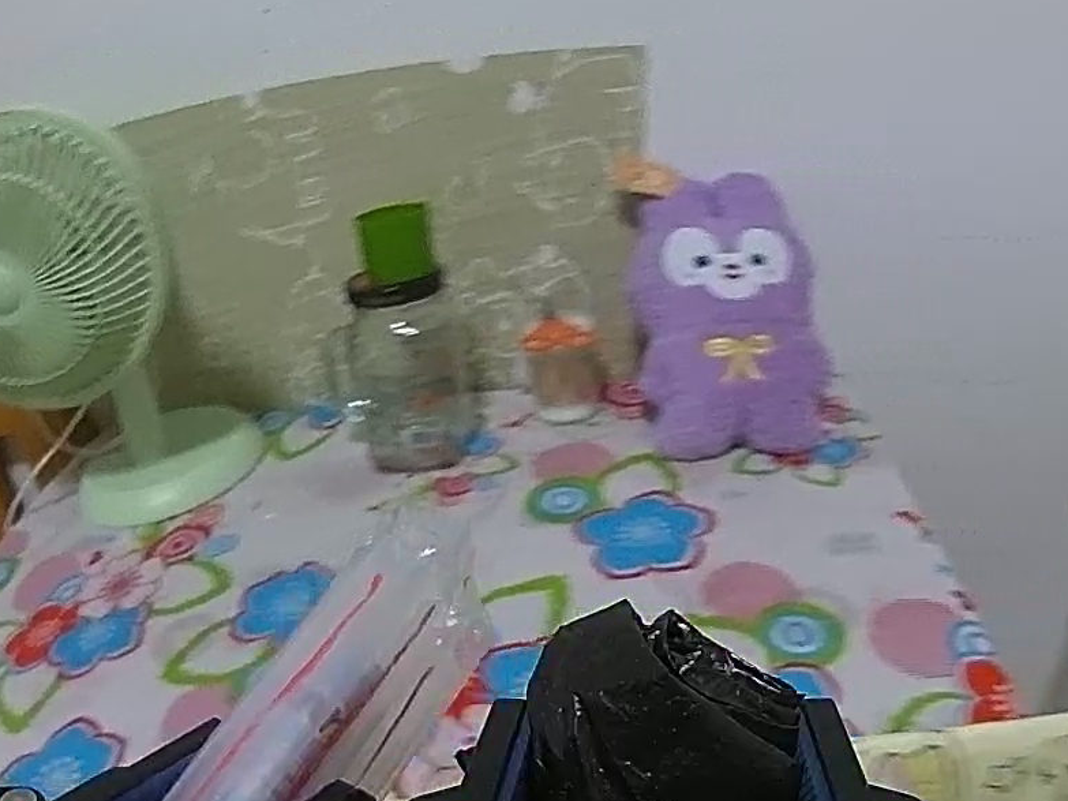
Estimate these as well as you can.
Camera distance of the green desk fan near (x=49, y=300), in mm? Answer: 415 mm
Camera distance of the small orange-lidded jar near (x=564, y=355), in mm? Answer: 608 mm
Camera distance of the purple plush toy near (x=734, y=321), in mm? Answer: 570 mm
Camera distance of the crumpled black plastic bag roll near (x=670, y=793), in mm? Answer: 100 mm
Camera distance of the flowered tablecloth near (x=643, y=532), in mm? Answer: 519 mm
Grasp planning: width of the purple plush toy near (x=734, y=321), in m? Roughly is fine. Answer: 0.12 m
